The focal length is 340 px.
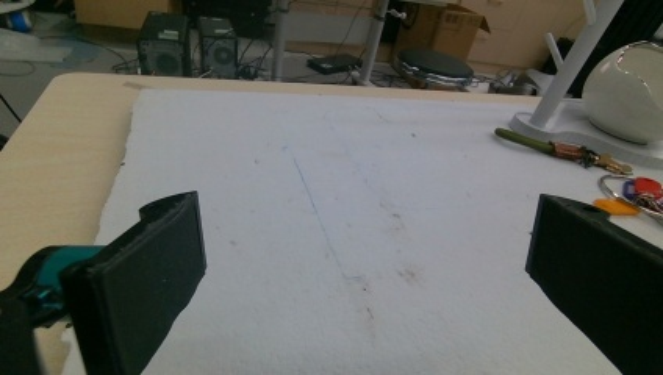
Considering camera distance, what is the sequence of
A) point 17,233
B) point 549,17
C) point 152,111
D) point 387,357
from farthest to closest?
1. point 549,17
2. point 152,111
3. point 17,233
4. point 387,357

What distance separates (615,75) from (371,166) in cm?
35.5

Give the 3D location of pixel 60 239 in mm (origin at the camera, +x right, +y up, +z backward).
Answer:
(-171, -33, -211)

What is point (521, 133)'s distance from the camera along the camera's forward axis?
428 mm

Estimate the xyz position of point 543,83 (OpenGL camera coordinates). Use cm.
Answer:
(132.9, 65.3, -211.7)

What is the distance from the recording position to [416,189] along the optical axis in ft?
0.96

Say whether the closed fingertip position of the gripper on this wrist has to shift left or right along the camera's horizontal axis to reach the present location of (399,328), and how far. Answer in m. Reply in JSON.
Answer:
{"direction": "right", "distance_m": 0.028}

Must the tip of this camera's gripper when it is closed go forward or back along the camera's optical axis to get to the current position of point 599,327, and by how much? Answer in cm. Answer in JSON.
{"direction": "back", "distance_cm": 4.1}

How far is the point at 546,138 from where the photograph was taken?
1.379 feet

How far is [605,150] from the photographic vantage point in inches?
16.87

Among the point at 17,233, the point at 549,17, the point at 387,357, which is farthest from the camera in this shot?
the point at 549,17

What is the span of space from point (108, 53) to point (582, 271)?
2399 millimetres

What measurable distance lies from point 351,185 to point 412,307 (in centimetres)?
11.4

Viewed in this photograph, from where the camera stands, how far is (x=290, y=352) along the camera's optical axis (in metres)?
0.17

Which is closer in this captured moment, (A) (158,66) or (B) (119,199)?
(B) (119,199)

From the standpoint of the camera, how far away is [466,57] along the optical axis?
7.377 feet

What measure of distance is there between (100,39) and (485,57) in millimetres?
2871

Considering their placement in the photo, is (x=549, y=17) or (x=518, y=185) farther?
(x=549, y=17)

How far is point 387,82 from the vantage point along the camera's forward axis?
2.33 meters

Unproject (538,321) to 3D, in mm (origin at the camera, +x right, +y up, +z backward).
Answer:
(127, -82, -207)

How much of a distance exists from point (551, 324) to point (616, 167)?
0.957ft

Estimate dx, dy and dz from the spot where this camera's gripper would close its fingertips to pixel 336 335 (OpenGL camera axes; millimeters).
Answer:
(-7, -70, -63)

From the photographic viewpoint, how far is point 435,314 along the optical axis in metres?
0.20

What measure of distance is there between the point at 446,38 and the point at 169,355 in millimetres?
2374

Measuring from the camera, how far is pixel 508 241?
26.2 centimetres

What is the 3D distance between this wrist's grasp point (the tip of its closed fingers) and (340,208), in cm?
14.3

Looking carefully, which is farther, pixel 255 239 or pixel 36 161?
pixel 36 161
